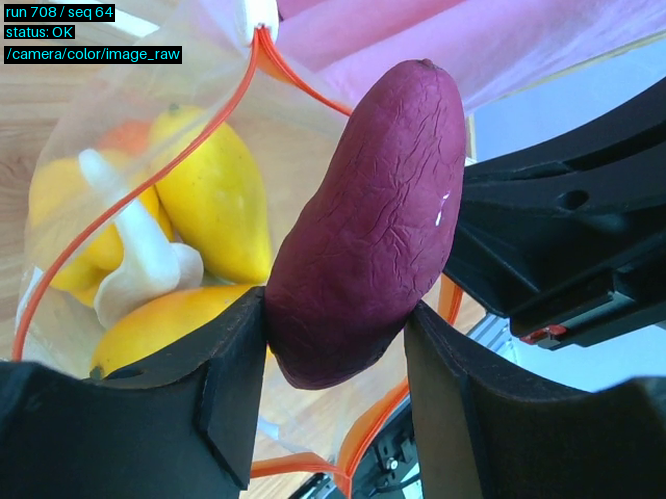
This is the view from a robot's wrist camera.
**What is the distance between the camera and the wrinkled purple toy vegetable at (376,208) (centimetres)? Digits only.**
11.2

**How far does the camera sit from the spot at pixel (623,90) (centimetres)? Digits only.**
54.1

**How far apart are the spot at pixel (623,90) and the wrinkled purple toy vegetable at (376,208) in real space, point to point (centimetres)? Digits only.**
60.5

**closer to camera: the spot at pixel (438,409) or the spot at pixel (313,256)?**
spot at pixel (438,409)

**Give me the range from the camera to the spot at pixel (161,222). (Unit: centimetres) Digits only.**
23.7

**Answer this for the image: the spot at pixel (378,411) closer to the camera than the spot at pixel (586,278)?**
nope

